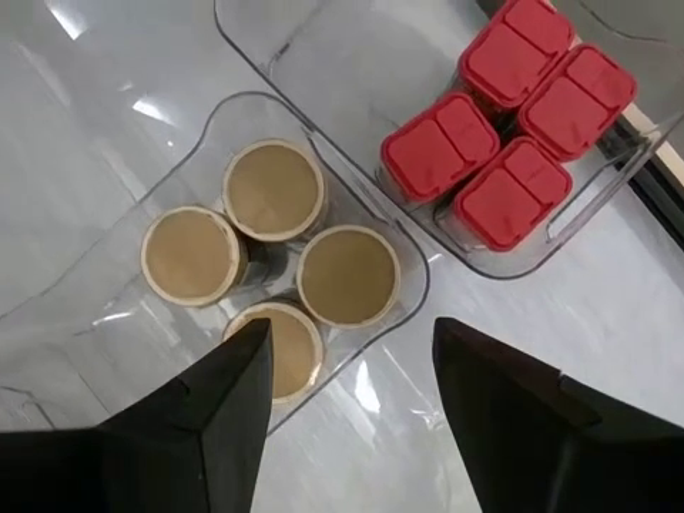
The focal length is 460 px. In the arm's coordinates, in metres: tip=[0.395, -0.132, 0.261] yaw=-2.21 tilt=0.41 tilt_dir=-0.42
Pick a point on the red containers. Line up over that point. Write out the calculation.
Red containers: at (560, 110)
Going straight down, the gripper lands at: (357, 300)
Error right in the image ≈ 0.124 m
Error up in the image ≈ 0.115 m
Image right, in the arm's axes = (cos(yaw), sin(yaw)) = (cos(-2.21), sin(-2.21)) = (-0.597, -0.803)
Image up, in the arm's axes = (-sin(yaw), cos(yaw)) = (0.803, -0.597)
Move = error right * image right + error up * image up = 0.124 * (-0.597, -0.803) + 0.115 * (0.803, -0.597) = (0.018, -0.168) m
Goal = tip + move = (0.395, -0.132) + (0.018, -0.168) = (0.413, -0.300) m
Length of the move = sqrt(0.018^2 + (-0.168)^2) = 0.169 m
Lined up before the move (within 0.02 m)? 0.169 >= 0.02, so no
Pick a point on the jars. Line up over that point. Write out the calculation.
Jars: at (271, 185)
Going straight down, the gripper lands at: (357, 300)
Error right in the image ≈ -0.048 m
Error up in the image ≈ 0.065 m
Image right, in the arm's axes = (cos(yaw), sin(yaw)) = (cos(-2.21), sin(-2.21)) = (-0.597, -0.803)
Image up, in the arm's axes = (-sin(yaw), cos(yaw)) = (0.803, -0.597)
Move = error right * image right + error up * image up = -0.048 * (-0.597, -0.803) + 0.065 * (0.803, -0.597) = (0.081, 0.000) m
Goal = tip + move = (0.395, -0.132) + (0.081, 0.000) = (0.476, -0.132) m
Length of the move = sqrt(0.081^2 + 0.000^2) = 0.081 m
Lined up before the move (within 0.02 m)? 0.081 >= 0.02, so no
